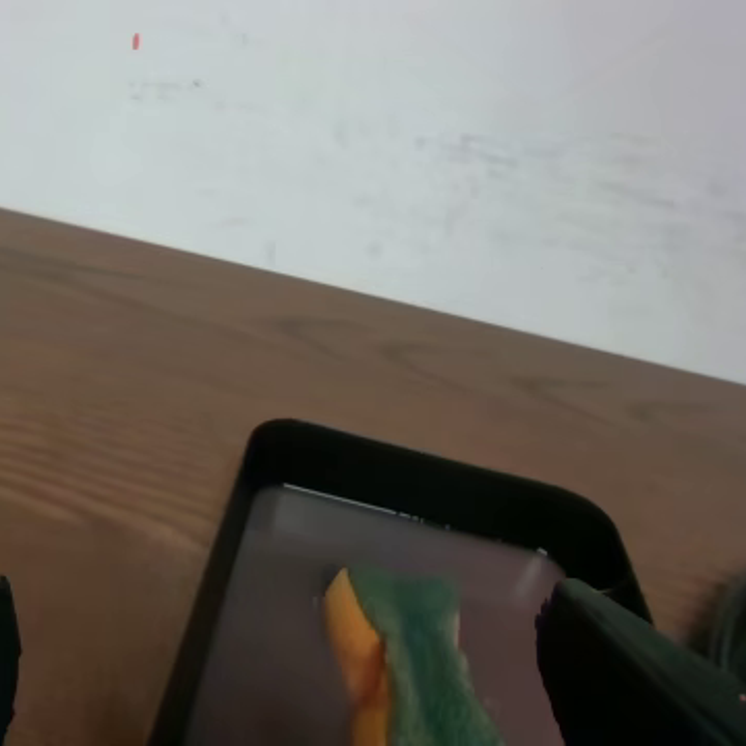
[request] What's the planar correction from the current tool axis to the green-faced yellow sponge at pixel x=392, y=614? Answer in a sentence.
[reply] It's 5 centimetres to the right and 13 centimetres down in the gripper's frame.
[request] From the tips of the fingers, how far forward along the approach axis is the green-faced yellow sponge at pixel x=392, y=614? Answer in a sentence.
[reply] For the fingertips to be even with the green-faced yellow sponge at pixel x=392, y=614, the arm must advance 13 centimetres.
